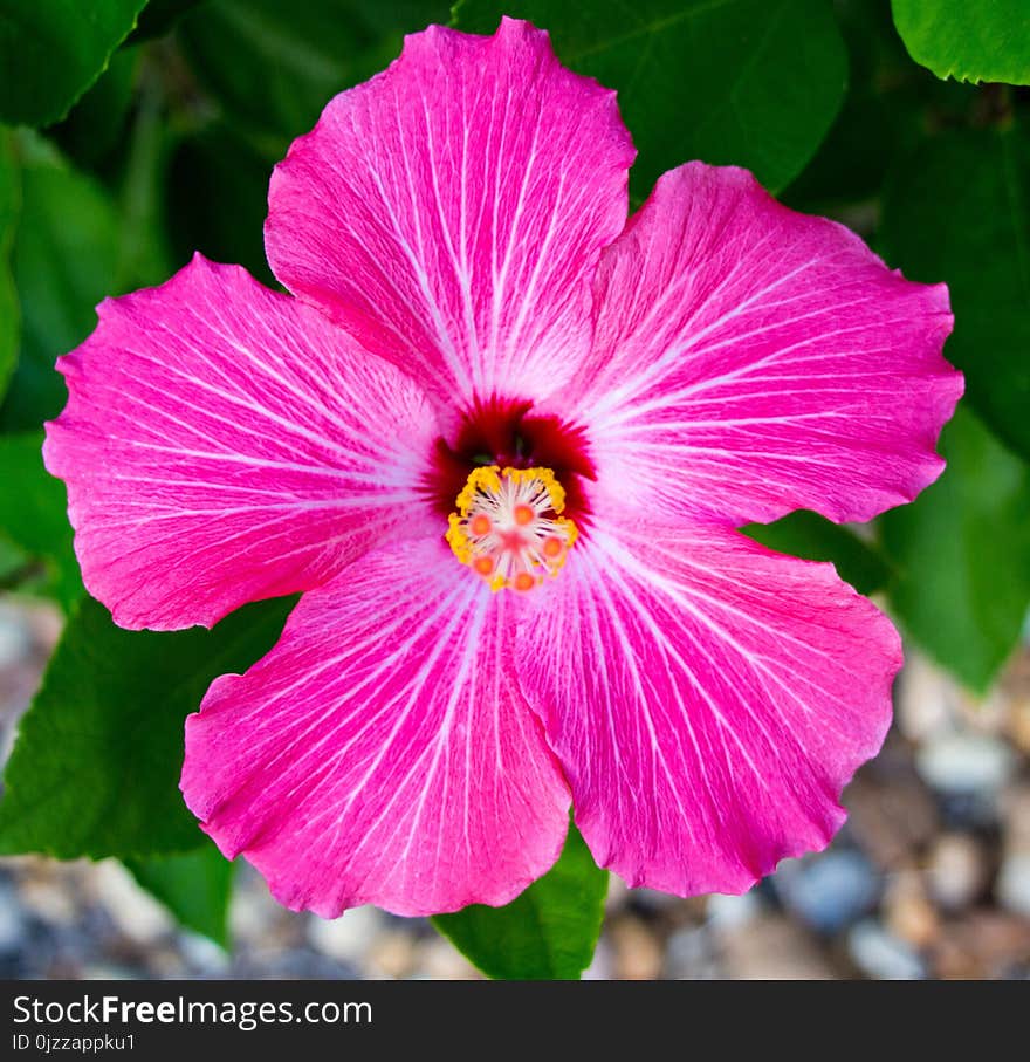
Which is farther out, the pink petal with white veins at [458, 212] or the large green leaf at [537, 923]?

Farther: the large green leaf

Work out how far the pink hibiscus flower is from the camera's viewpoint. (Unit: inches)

Around 11.3 in.

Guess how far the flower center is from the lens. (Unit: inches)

That's 11.2 in.

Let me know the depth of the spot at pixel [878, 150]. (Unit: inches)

14.9 in or so.

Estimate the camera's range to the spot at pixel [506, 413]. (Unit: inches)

Close to 11.4 in.

